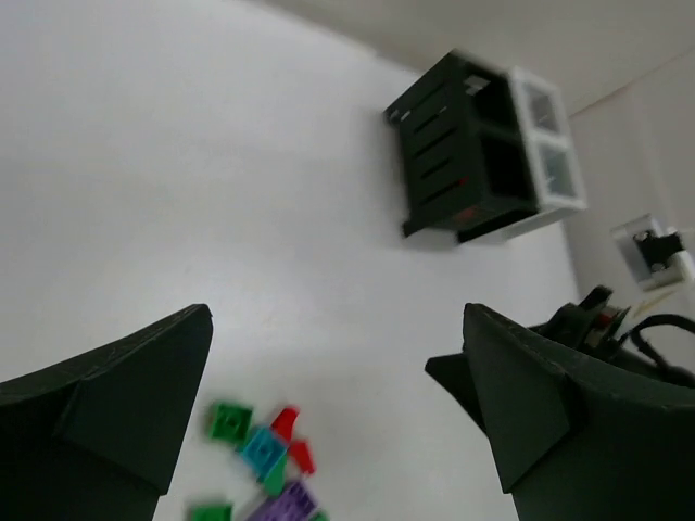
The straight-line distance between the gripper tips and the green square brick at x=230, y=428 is 25 centimeters.
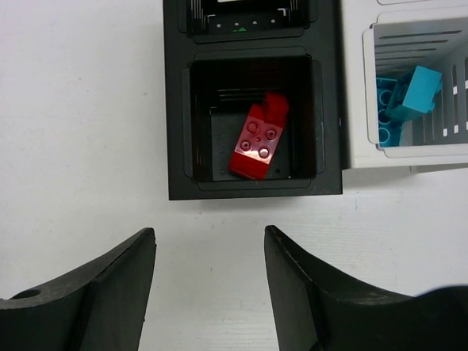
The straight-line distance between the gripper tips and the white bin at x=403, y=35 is 18 centimeters.
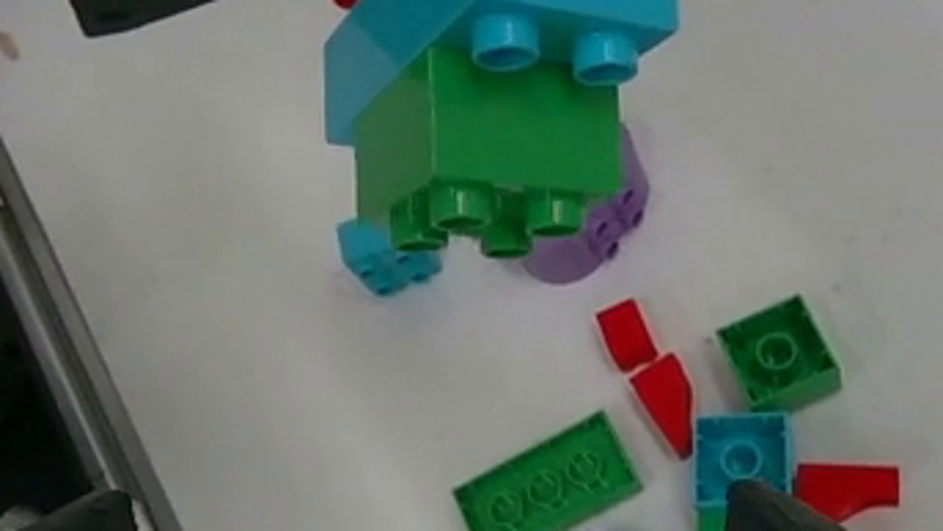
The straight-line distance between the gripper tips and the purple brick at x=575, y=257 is 28 centimeters.
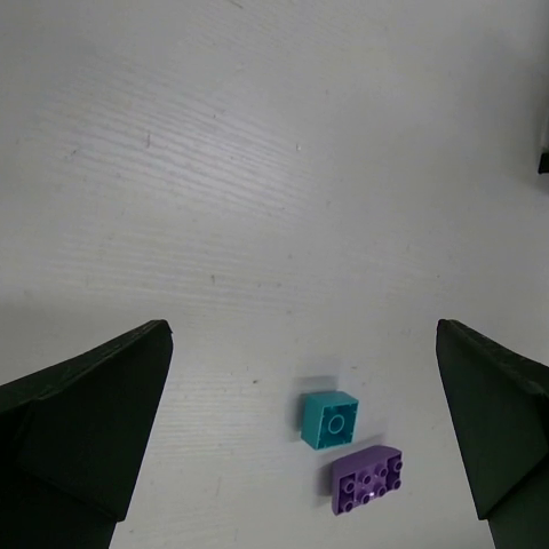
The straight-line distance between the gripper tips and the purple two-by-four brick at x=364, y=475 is 22 centimeters.
